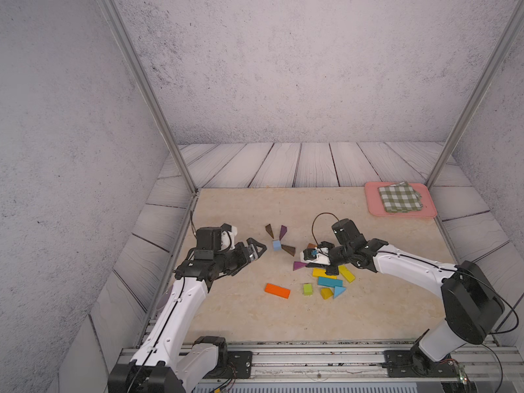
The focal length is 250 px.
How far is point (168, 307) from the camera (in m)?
0.48
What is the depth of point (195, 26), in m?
0.76
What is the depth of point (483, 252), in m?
0.92
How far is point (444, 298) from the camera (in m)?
0.46
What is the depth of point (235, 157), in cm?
113.6
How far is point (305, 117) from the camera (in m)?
1.00
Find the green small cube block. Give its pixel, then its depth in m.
(308, 289), 0.880 m
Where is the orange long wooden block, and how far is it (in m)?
(270, 289), 0.915 m
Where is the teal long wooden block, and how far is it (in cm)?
(324, 281), 91.9 cm
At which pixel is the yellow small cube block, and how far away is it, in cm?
(326, 293), 87.4 cm
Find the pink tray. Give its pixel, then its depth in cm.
(373, 197), 119.9 cm
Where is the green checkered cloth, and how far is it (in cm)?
(399, 197), 118.0 cm
